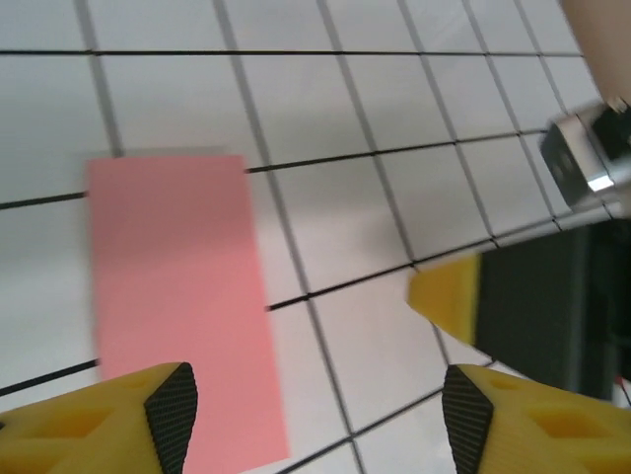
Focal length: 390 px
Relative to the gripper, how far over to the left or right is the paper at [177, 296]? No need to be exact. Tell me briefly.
Looks like 3 in to the left.
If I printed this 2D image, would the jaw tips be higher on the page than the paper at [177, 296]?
No.
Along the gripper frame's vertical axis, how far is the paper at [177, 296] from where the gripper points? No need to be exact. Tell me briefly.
Shift 3 in down.
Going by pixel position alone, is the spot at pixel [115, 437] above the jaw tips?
No.
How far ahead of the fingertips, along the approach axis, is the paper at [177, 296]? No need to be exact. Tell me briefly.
5 in ahead.
